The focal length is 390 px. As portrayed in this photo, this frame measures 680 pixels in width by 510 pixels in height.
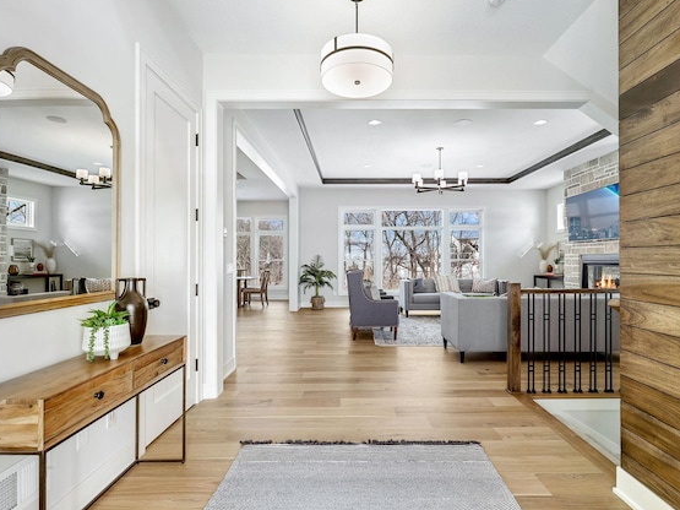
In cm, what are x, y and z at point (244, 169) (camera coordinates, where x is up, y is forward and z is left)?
(155, 714, 173)

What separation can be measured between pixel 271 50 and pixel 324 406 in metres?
2.93

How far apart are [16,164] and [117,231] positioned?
2.07 ft

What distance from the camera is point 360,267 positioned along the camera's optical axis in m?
9.59

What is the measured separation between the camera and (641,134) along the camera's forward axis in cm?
177

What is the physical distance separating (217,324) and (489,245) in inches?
302

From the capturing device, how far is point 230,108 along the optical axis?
3611 mm

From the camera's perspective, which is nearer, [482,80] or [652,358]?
[652,358]

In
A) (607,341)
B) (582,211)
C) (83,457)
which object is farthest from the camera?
(582,211)

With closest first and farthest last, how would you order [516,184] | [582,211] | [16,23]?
[16,23]
[582,211]
[516,184]

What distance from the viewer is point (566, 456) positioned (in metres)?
2.28

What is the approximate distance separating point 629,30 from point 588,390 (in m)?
2.97

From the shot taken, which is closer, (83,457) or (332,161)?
(83,457)

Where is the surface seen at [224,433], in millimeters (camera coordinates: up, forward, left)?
(-1203, 2666, 773)

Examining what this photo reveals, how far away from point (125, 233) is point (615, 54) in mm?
3611

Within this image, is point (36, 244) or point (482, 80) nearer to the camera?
point (36, 244)

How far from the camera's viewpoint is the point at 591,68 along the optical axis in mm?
3044

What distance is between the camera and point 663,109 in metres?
1.63

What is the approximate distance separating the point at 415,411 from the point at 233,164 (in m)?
2.89

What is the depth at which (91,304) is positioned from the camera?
198cm

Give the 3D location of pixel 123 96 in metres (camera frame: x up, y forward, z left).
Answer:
(0.89, 2.23, 1.22)

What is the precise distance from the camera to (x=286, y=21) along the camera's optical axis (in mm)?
2832

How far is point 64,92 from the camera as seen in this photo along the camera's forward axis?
1.78 m
